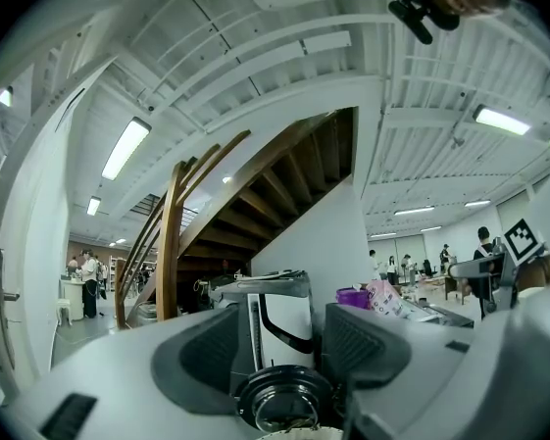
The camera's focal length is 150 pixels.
camera range gap pixel (335, 189) over pixel (361, 173):
1.0 ft
Distance (pixel (361, 173), pixel (335, 189)):
1.5 ft
pixel (375, 168)/pixel (247, 297) farther from lens:
pixel (375, 168)
true distance pixel (247, 297) to pixel (375, 168):
8.4 ft
lens-to-pixel (259, 367) distance:
2.1 ft
pixel (366, 178) depth estimate:
6.5 ft
true distance pixel (409, 178) to pixel (259, 367):
11.5 ft
estimated depth of pixel (409, 178):
7.2 ft
